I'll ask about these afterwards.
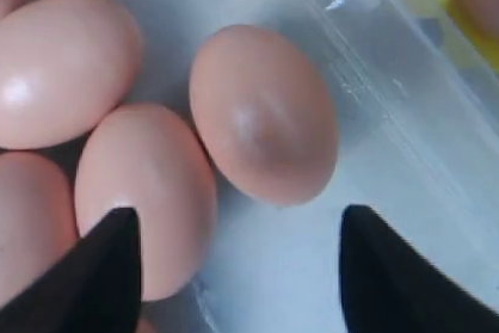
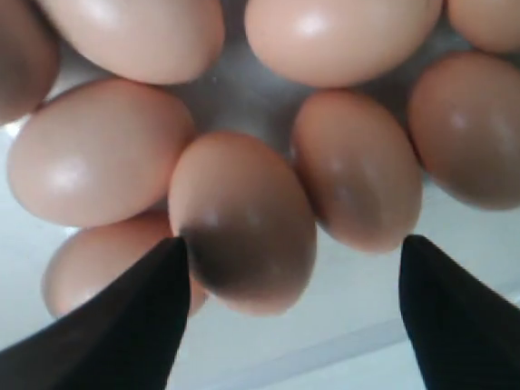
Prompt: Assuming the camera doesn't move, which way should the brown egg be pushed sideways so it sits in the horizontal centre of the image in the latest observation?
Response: Left.

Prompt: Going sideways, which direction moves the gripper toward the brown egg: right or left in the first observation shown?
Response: Left.

